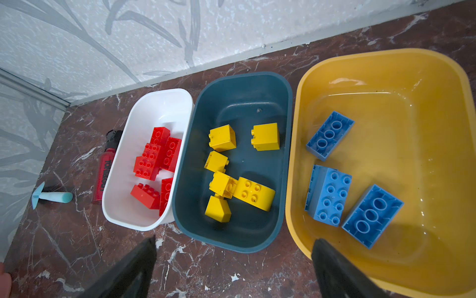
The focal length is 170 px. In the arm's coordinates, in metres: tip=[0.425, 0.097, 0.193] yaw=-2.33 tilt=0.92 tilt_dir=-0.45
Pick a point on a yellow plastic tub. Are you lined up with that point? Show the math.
Yellow plastic tub: pixel (424, 85)
Going straight down, the gripper lands at: (267, 234)
Offset right in the image ≈ 0.204 m
Offset up in the image ≈ 0.158 m
Image right, in the arm's axes = (cos(yaw), sin(yaw)) = (cos(-2.33), sin(-2.33)) = (-0.688, -0.725)
Image up, in the arm's axes = (-sin(yaw), cos(yaw)) = (0.725, -0.688)
Move = offset right * image right + offset up * image up = 0.204 * (-0.688, -0.725) + 0.158 * (0.725, -0.688) = (-0.026, -0.257) m
Target = tip + move = (0.425, 0.097) + (-0.026, -0.257) = (0.399, -0.160) m
Distance to move = sqrt((-0.026)^2 + (-0.257)^2) = 0.258 m
Lined up (within 0.02 m)? 0.258 >= 0.02, so no
